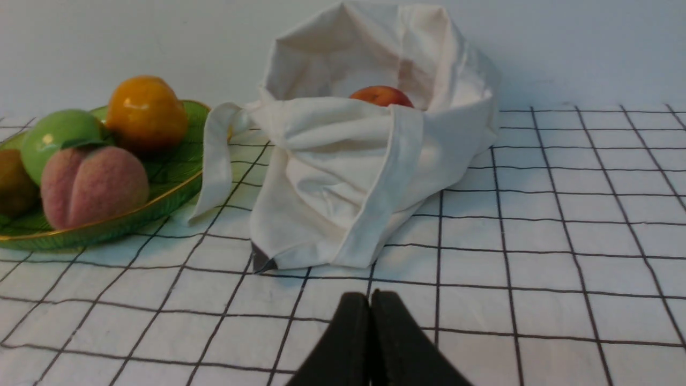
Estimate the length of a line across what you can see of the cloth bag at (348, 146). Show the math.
Physical span ≈ 20.4 cm
Endpoints: (268, 62), (412, 213)
Span in the image = sqrt((412 - 268)^2 + (213 - 62)^2) = 209 px
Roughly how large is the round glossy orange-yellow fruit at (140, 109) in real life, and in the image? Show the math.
Physical span ≈ 7.6 cm
Endpoints: (124, 81), (165, 150)
Span in the image = sqrt((165 - 124)^2 + (150 - 81)^2) = 80 px
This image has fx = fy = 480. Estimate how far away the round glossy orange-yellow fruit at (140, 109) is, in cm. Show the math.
Depth = focal length * physical span / span in the image = 480 * 7.6 / 80 = 45.6 cm
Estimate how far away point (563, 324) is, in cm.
32.5
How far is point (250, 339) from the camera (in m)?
0.324
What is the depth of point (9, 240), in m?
0.366
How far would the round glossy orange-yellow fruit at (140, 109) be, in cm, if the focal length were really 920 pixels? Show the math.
Depth = focal length * physical span / span in the image = 920 * 7.6 / 80 = 87.4 cm
